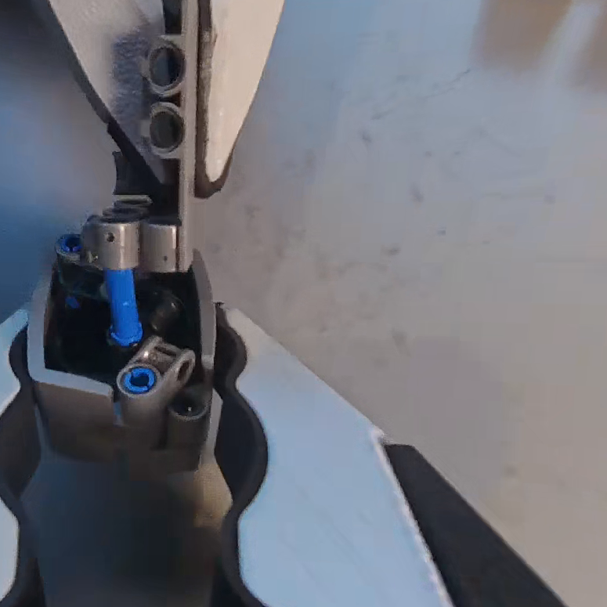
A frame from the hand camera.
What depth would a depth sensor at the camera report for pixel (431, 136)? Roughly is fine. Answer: 20 cm.
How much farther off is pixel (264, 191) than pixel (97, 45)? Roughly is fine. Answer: 9 cm.
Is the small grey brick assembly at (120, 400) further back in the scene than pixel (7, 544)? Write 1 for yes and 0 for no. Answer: 1
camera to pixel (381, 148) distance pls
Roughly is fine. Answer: 20 cm.
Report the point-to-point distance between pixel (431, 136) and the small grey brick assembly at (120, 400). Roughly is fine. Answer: 13 cm.
